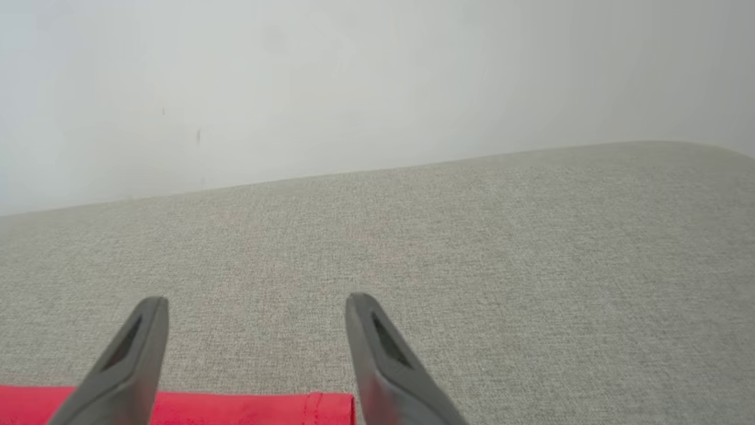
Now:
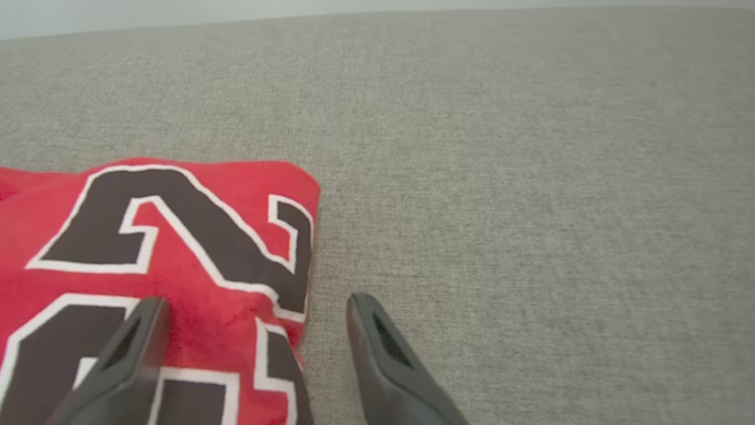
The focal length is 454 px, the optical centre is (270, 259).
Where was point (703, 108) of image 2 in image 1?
[547, 255]
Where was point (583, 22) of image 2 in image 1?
[467, 179]
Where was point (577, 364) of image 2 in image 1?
out of view
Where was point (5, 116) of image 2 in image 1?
out of view
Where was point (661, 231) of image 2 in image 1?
[486, 376]
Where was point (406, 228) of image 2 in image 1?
[283, 386]
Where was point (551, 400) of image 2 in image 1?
out of view
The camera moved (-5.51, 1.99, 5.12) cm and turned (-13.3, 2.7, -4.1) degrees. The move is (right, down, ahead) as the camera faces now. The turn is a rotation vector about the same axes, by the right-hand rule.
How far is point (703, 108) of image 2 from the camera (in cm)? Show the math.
In image 1: (547, 255)
Lens distortion: too large to triangulate
Depth ≈ 20.0 cm
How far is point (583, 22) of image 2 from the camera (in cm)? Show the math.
In image 1: (467, 179)
Lens distortion: too large to triangulate
Depth ≈ 27.5 cm
